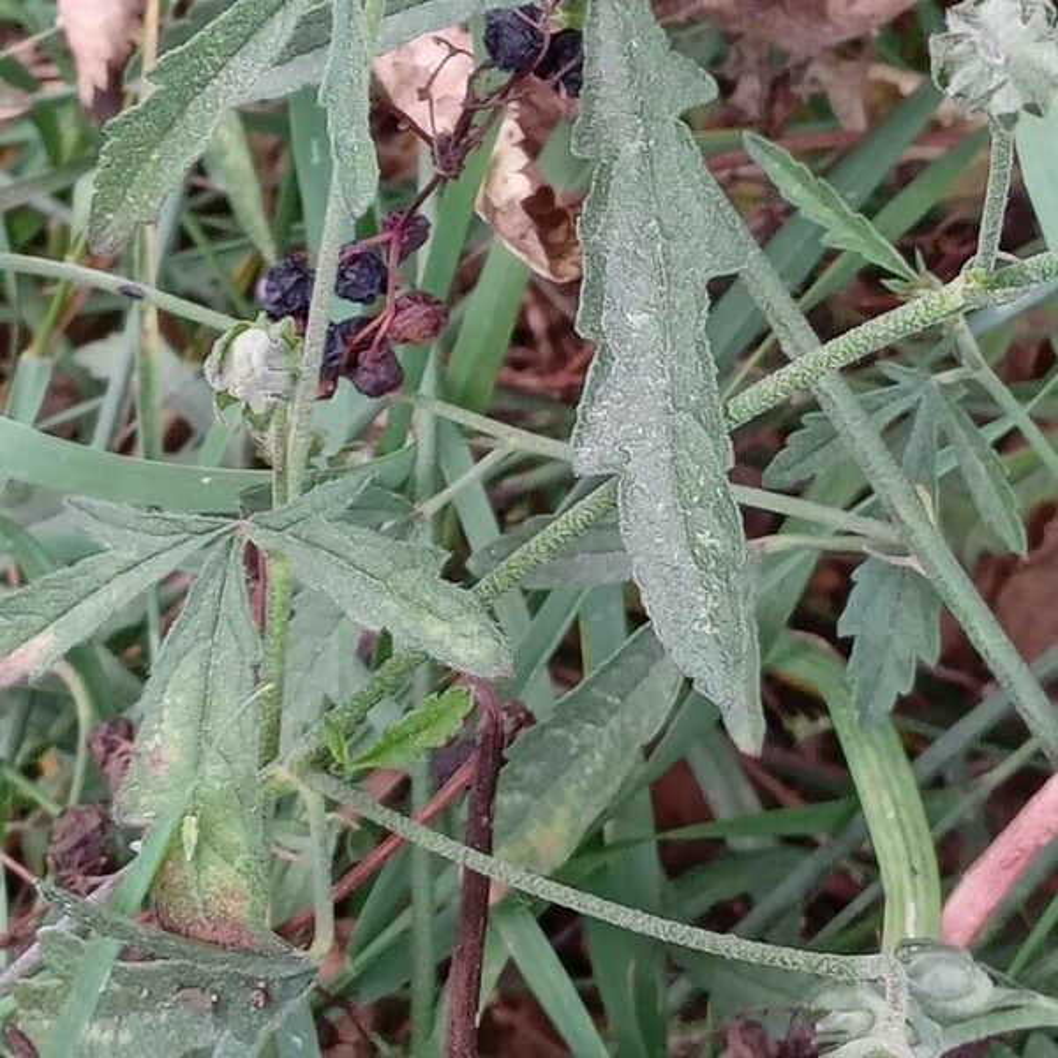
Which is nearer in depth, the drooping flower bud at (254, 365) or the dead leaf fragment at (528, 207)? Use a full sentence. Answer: In the depth comparison of the drooping flower bud at (254, 365) and the dead leaf fragment at (528, 207), the closer one is the drooping flower bud.
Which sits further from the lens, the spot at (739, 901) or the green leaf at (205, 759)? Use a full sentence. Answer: As for the green leaf at (205, 759) and the spot at (739, 901), the farther away is the spot at (739, 901).
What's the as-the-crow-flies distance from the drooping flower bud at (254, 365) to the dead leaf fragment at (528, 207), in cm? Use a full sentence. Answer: The drooping flower bud at (254, 365) and the dead leaf fragment at (528, 207) are 11.0 centimeters apart.
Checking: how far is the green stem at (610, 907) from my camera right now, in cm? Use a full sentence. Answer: The distance from the camera to the green stem at (610, 907) is 30.7 centimeters.
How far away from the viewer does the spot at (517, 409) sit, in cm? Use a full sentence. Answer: Relative to the camera, the spot at (517, 409) sits at a depth of 44.7 centimeters.
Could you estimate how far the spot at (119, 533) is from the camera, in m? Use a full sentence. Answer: The spot at (119, 533) appears at a camera distance of 0.311 meters.
